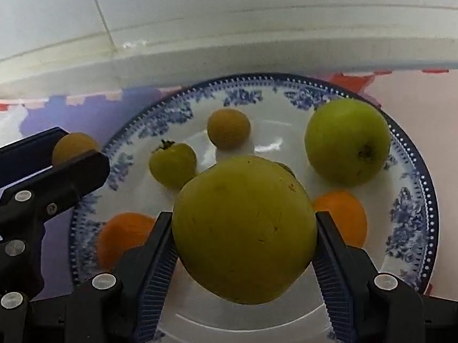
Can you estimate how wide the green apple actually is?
I'd say 1.9 inches.
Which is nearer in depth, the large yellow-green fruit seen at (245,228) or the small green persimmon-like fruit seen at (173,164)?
It's the large yellow-green fruit.
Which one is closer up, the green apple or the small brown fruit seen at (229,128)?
I'd say the green apple.
